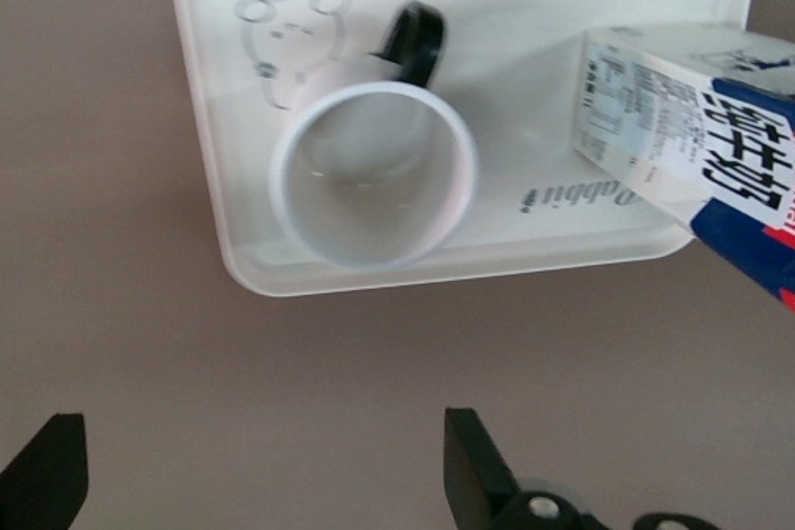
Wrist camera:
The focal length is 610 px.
Under 300 millimetres from my fingertips to the cup? Return a boolean. true
what's the side-to-side gap from the fingers to the black handle Roughly 59 millimetres right for the black handle.
Would a 200 millimetres advance of the TCP along its approach vector fall short of the black handle? Return a boolean. false
Tool frame: the black handle's up/down offset from the tool axis? That's 123 millimetres up, gripper frame.
